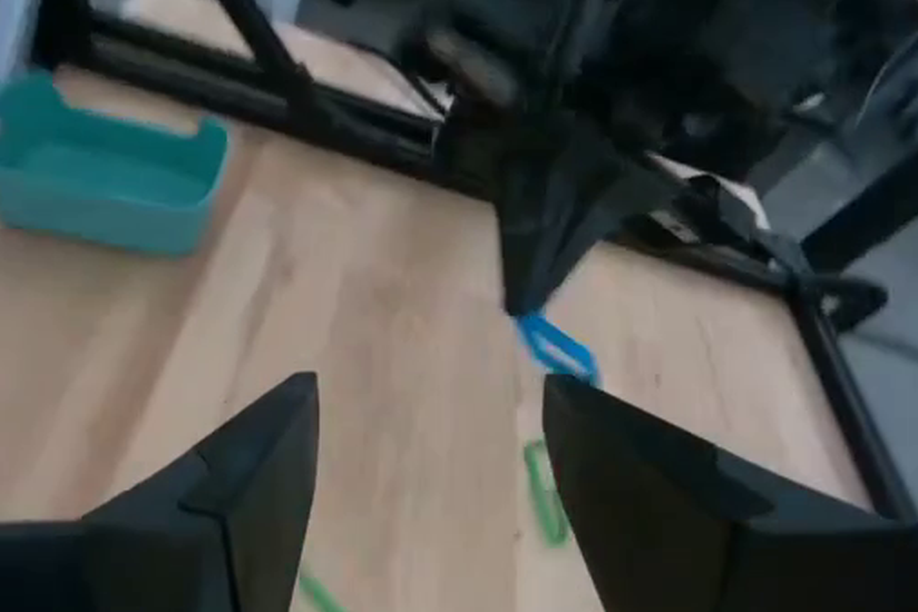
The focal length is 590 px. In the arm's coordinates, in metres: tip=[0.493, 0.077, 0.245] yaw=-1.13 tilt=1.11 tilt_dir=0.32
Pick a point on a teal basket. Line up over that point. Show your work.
Teal basket: at (71, 155)
Spot straight below the gripper: below the picture
Gap right in the picture ≈ -0.194 m
Gap up in the picture ≈ 0.307 m
Picture right, in the arm's axes = (cos(yaw), sin(yaw)) = (cos(-1.13), sin(-1.13)) = (0.427, -0.904)
Picture up, in the arm's axes = (-sin(yaw), cos(yaw)) = (0.904, 0.427)
Move = gap right × picture right + gap up × picture up = -0.194 × (0.427, -0.904) + 0.307 × (0.904, 0.427) = (0.195, 0.306) m
New position = tip + move = (0.493, 0.077) + (0.195, 0.306) = (0.688, 0.383) m
Length of the move = √(0.195² + 0.306²) = 0.363 m
Lined up to begin with (within 0.02 m)? 0.363 ≥ 0.02, so no
